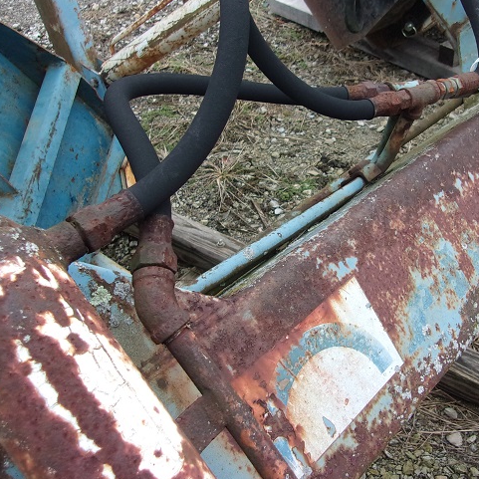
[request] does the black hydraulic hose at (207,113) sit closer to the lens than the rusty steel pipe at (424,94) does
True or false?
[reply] true
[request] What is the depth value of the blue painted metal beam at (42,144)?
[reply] approximately 127.0 centimetres
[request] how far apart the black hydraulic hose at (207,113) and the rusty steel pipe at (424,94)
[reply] approximately 28.4 centimetres
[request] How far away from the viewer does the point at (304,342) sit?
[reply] approximately 79.1 centimetres
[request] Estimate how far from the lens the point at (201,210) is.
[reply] approximately 178.9 centimetres
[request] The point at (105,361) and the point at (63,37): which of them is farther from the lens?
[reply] the point at (63,37)
